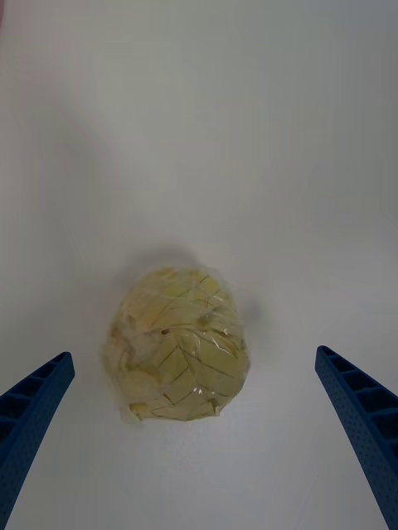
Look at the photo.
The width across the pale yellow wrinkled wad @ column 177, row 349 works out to 6.0 cm.
